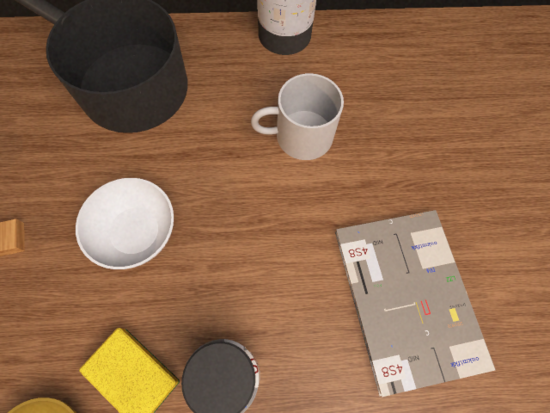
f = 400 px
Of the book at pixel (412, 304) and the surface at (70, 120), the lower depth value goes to the book at pixel (412, 304).
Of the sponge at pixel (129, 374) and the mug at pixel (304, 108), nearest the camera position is the sponge.
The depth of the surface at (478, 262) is 20.7 in.
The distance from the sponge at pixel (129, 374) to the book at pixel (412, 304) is 13.5 in.
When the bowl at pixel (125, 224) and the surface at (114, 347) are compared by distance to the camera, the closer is the surface at (114, 347).
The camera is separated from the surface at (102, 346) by 17.9 in.
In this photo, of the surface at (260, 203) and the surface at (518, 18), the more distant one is the surface at (518, 18).
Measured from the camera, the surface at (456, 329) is 19.0 in away.
